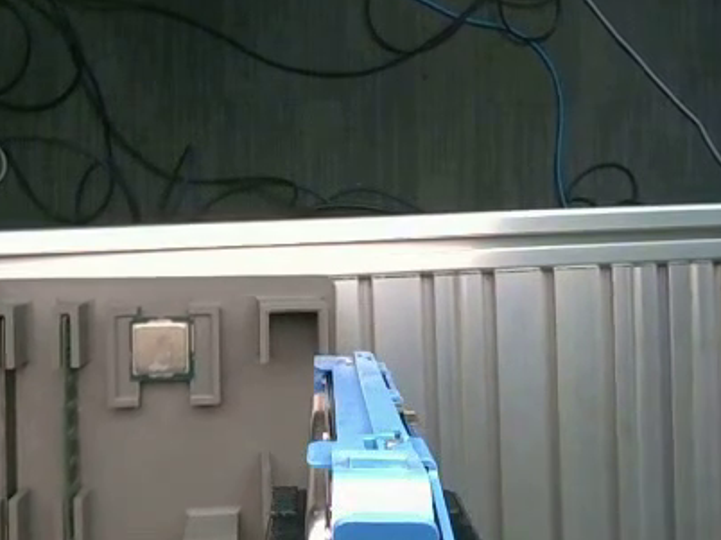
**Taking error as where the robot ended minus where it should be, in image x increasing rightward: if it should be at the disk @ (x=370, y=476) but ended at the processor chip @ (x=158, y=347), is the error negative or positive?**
negative

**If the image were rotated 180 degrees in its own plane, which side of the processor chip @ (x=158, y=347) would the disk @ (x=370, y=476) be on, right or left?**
left

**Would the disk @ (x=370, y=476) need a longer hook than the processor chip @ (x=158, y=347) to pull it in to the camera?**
no

